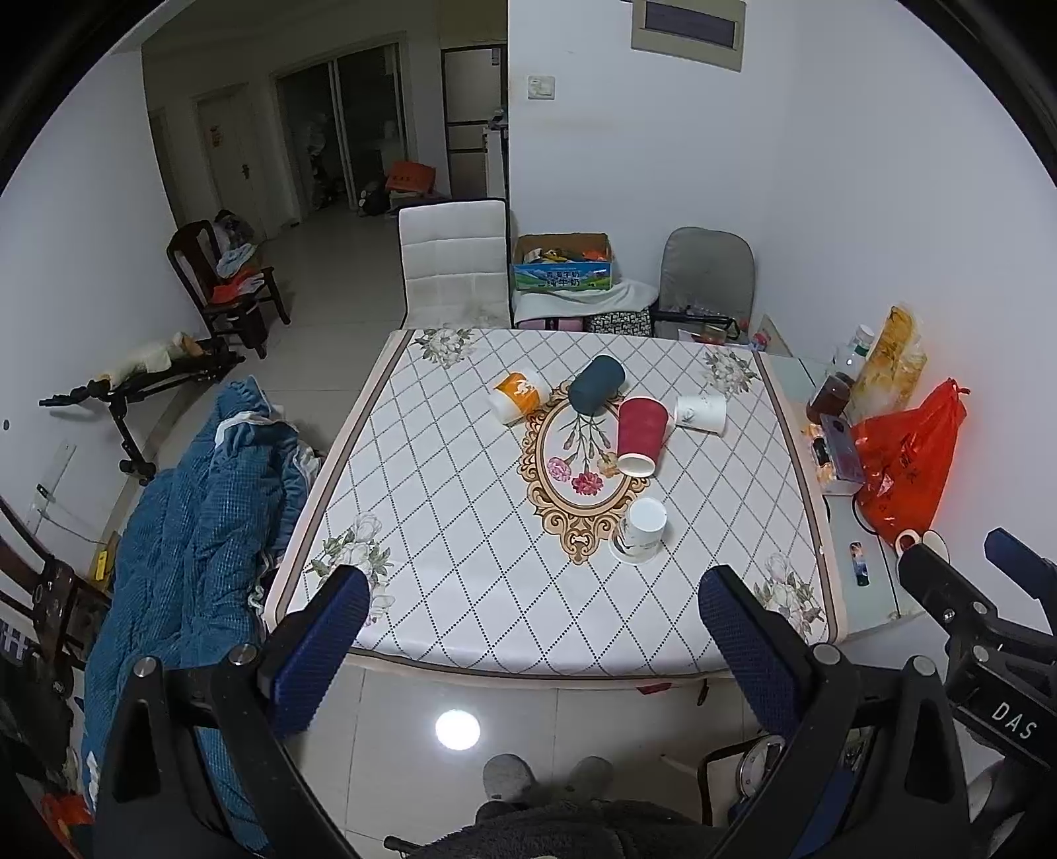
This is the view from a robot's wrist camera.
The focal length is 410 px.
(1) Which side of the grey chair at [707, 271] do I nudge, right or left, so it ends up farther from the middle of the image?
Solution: left
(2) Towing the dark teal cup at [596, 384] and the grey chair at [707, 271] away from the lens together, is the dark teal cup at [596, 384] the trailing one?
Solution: yes
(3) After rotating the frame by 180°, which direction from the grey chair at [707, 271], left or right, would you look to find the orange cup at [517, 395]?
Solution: right
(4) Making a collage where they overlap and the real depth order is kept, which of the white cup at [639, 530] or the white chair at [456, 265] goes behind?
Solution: the white chair
